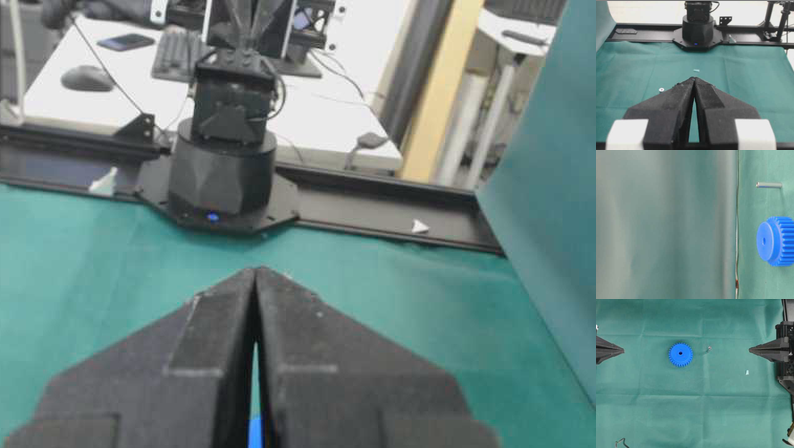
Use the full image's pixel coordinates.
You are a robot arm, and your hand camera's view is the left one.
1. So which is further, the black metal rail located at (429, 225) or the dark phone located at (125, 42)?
The dark phone is the more distant one.
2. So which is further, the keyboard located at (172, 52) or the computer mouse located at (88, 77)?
The keyboard is the more distant one.
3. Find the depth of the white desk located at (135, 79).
Its depth is about 120.5cm.
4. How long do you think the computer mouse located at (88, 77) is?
Estimated 7.9cm.
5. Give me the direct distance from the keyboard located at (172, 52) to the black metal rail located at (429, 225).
Best guess: 74.7cm.
